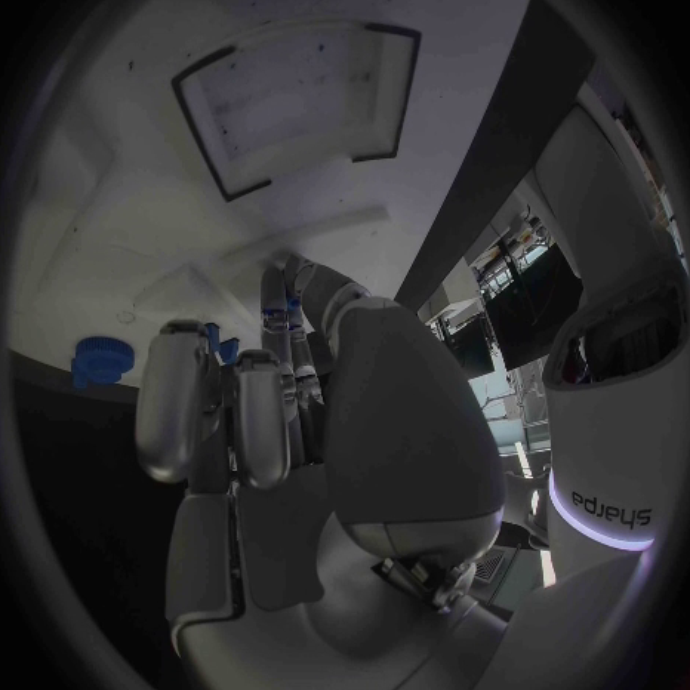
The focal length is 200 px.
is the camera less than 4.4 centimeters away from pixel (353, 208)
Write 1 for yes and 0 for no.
0
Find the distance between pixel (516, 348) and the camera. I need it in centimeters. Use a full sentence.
Pixel (516, 348) sits 88.5 centimeters from the camera.
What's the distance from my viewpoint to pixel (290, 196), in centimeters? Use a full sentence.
The depth of pixel (290, 196) is 8.8 centimeters.
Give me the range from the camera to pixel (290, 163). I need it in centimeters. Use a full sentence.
The distance from the camera to pixel (290, 163) is 5.7 centimeters.
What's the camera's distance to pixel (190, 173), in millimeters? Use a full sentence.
The distance from the camera to pixel (190, 173) is 55 millimeters.
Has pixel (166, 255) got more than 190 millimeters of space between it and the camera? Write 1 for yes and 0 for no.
0
